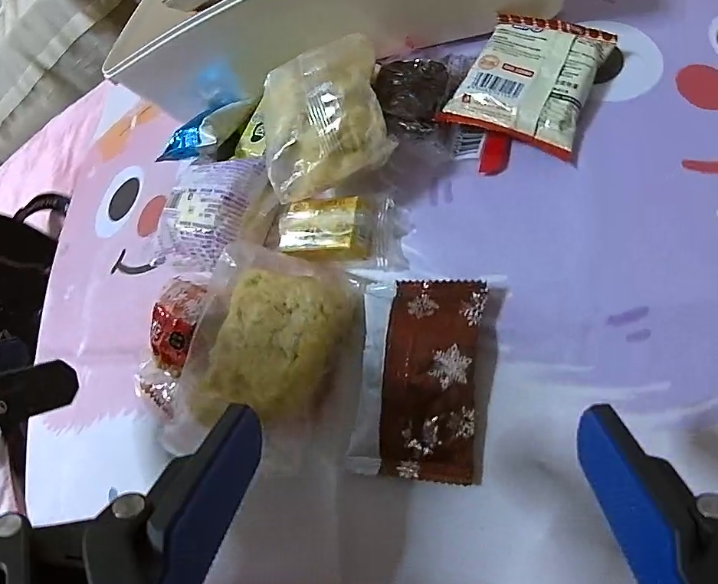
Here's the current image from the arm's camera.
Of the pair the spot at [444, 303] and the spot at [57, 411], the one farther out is the spot at [57, 411].
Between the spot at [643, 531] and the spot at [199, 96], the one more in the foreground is the spot at [643, 531].
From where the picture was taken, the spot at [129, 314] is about 12 inches away.
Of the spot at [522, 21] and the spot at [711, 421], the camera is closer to the spot at [711, 421].
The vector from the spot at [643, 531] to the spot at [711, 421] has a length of 4 inches.
